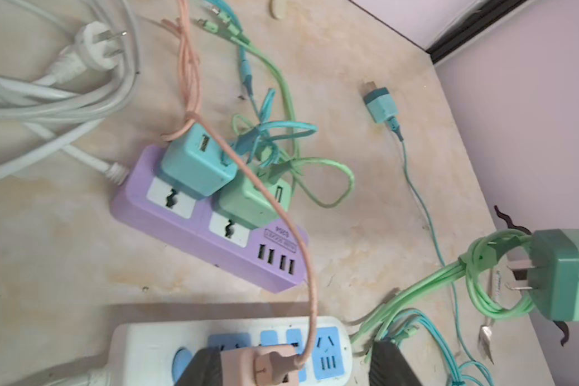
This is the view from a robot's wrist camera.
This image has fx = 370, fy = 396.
If the white power strip at x=146, y=357 and the pink adapter at x=269, y=374 traded places, would the white power strip at x=146, y=357 then be on the right or left of the pink adapter at x=269, y=374 in the photo?
right

If I tell the robot to shift its gripper leftward in the camera frame, will that help it reach the white power strip at x=146, y=357?
yes

